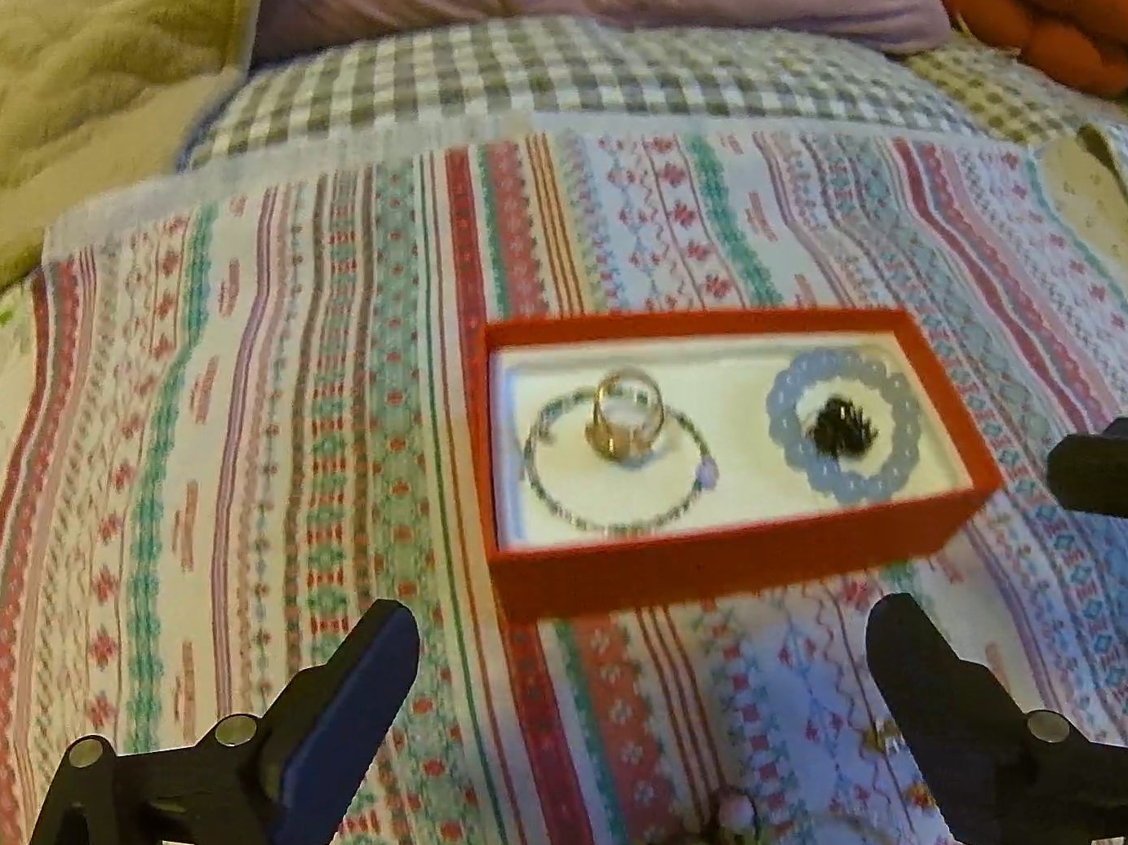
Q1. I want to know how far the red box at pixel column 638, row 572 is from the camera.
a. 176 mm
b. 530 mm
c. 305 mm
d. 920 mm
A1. a

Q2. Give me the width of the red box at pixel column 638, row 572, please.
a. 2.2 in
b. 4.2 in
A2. b

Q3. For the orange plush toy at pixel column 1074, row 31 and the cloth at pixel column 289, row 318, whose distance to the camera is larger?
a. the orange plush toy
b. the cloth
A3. a

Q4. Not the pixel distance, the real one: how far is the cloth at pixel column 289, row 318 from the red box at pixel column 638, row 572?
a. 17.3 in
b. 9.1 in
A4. b

